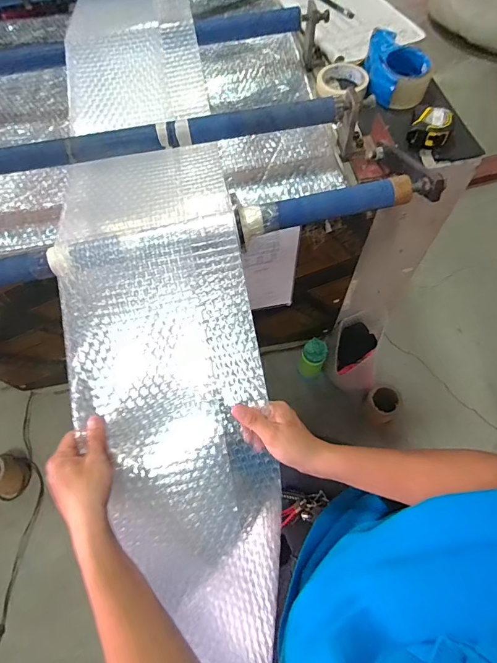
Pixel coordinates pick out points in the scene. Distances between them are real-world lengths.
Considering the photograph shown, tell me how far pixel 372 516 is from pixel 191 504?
0.215 m

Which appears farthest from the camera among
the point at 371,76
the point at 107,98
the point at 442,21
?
the point at 442,21

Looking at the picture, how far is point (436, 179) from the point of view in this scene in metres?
0.488

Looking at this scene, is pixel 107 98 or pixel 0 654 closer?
pixel 107 98

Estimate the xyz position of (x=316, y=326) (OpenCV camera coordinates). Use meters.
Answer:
(0.183, -0.013, 1.017)

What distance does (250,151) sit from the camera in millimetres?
653

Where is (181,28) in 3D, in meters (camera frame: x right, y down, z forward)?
(-0.118, -0.533, 0.662)

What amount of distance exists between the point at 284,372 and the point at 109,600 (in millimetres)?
931

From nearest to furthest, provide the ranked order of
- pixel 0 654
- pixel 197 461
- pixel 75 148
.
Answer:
pixel 197 461 < pixel 75 148 < pixel 0 654

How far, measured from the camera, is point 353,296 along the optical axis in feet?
3.174

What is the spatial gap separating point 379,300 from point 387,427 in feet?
1.364

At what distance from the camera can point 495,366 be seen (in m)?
1.263

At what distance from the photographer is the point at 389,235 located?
780 mm

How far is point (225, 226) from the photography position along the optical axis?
48.3 cm

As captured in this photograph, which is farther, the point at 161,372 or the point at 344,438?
the point at 344,438

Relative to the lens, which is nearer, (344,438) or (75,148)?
(75,148)

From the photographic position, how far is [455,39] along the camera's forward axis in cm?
190.3

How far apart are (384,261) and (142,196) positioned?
21.65 inches

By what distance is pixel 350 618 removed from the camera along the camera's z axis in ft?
0.972

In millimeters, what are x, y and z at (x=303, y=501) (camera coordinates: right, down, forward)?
(75, 231, 513)

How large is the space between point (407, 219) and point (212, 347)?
1.667 feet

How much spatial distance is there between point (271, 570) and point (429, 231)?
2.312 ft

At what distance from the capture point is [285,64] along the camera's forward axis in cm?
75.7
